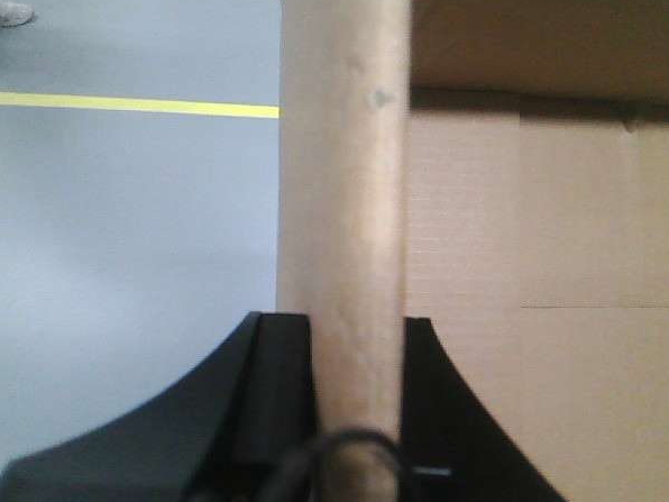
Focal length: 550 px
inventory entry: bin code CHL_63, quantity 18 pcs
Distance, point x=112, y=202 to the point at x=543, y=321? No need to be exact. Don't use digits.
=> one hundred thirty centimetres
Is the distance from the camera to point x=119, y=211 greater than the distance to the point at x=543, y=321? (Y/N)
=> Y
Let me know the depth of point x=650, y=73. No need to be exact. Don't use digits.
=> thirty centimetres
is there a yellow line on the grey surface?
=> yes, there is
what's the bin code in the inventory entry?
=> CHL_63
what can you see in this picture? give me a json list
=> ["black gripper fingers", "long pale tan object", "brown cardboard", "grey surface", "yellow line", "small pale object at the top left corner"]
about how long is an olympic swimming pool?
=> 50 metres
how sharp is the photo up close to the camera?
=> the things nearest the camera look soft and blurry.
